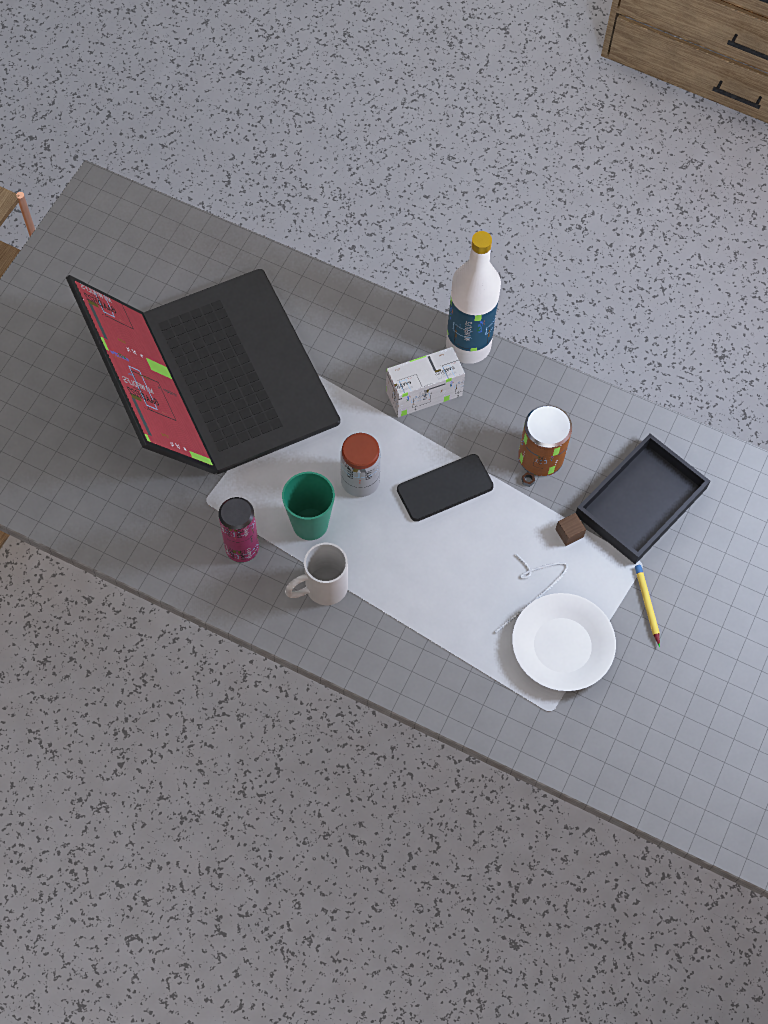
### From where this photo was taken, how far away is the cube seen at [570, 529]?
[a] 0.55 m
[b] 1.14 m
[c] 4.91 m
[d] 2.36 m
d

### Quick one: pixel [493, 1007] or the laptop seen at [210, 372], which is farther out from the camera?
[a] pixel [493, 1007]
[b] the laptop seen at [210, 372]
a

### How far into the scene is pixel [215, 494], counting from the camera?
[a] 1.10 m
[b] 2.41 m
[c] 0.50 m
[d] 0.23 m
b

